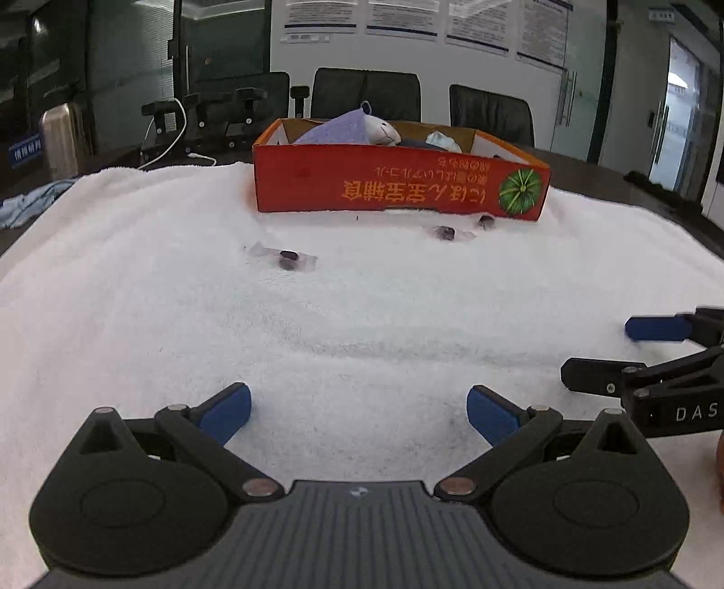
ok so the white towel near 362,317 and the pale plush near 385,131, which one is further away from the camera in this shot
Answer: pale plush
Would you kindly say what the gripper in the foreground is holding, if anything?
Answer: The gripper in the foreground isn't holding anything; its fingers are open and empty.
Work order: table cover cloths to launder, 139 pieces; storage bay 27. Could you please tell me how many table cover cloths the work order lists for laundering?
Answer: The work order lists 139 pieces for laundering.
In this picture, how far from the camera is point 305,260? Measure in inches. Digits only.
Answer: 9.8
Point 393,364 closer than 15 inches to the lens? Answer yes or no.
Answer: yes
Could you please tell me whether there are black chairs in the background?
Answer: Yes, there are.
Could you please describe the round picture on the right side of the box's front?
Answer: It is a round green design with dark stripes, rather like a watermelon.
How far from the camera would you say the purple cloth near 337,131 is? Measure in inches. Digits only.
Answer: 13.9
